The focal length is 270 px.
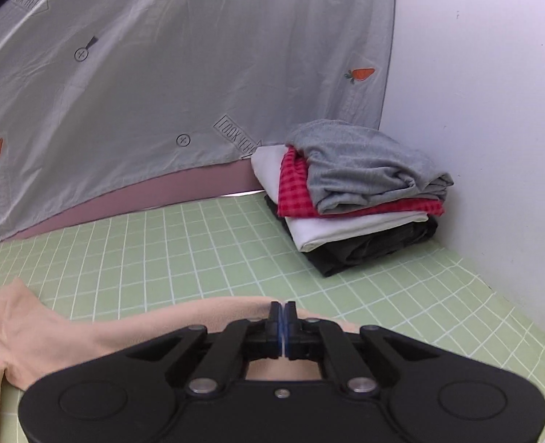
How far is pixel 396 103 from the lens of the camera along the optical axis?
0.502 meters

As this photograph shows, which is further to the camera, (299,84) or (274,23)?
(299,84)

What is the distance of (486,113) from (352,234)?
12.30 inches

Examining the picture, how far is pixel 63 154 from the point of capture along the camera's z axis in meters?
0.415

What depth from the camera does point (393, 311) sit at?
12.34 inches

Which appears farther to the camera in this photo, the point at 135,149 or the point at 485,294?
the point at 135,149

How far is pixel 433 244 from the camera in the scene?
17.75 inches

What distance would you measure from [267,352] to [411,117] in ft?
1.783

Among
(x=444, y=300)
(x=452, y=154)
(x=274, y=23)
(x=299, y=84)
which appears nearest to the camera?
(x=444, y=300)

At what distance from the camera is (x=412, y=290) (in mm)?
346

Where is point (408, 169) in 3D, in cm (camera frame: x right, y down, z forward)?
(18.2, -7.3, 32.8)

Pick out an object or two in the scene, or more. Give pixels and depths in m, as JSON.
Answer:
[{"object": "green gridded table", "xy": [206, 250], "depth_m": 0.416}, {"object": "white wall", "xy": [478, 96], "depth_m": 0.316}, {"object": "grey carrot-print curtain", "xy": [169, 78], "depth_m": 0.441}]

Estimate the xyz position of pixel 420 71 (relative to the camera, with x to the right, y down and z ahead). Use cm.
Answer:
(28.7, -30.3, 41.7)

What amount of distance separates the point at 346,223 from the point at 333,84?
1.231 feet

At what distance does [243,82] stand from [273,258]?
35.6cm

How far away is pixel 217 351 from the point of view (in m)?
0.067

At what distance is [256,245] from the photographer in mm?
432

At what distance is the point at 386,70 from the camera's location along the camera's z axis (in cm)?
49.5
